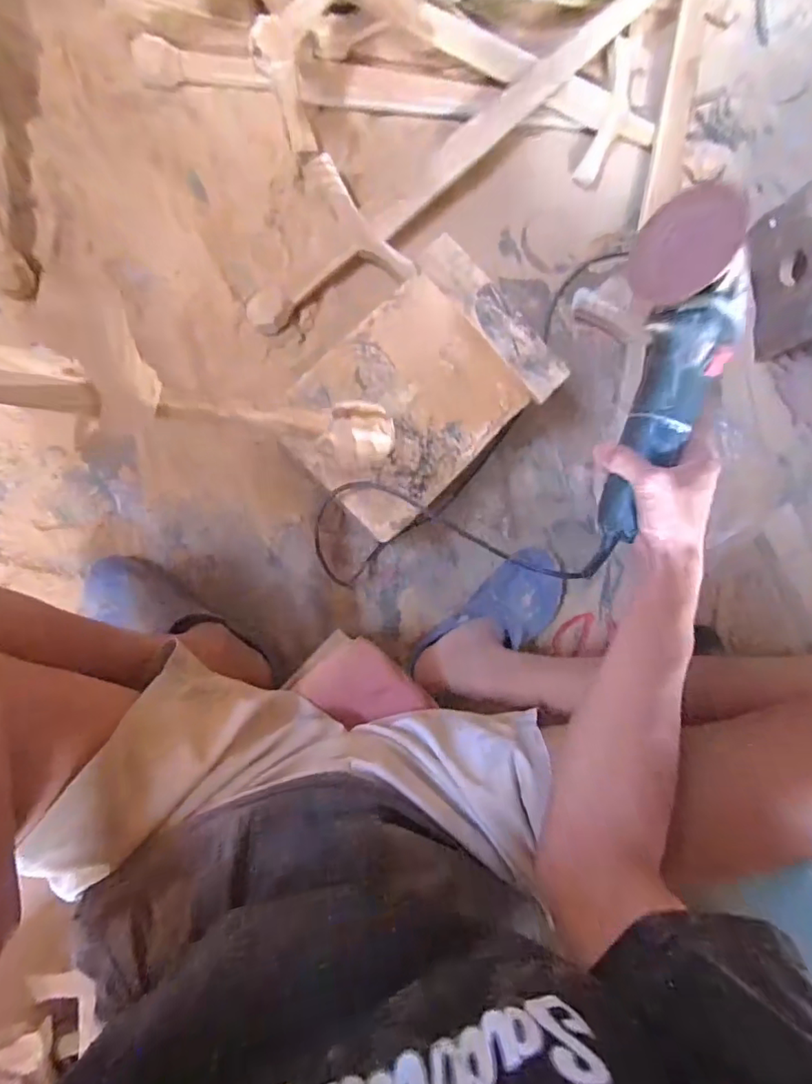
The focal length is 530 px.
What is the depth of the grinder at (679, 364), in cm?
48.2
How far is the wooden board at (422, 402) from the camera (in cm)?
64.6
